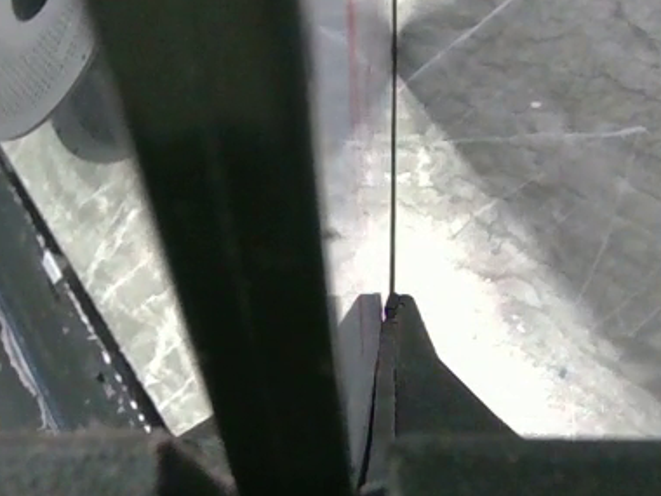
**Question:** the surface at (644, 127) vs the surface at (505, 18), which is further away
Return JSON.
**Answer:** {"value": "surface at (505, 18)"}

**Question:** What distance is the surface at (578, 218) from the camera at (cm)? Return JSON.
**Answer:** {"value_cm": 27.9}

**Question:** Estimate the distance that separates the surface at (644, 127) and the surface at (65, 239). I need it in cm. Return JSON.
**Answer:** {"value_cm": 38.9}

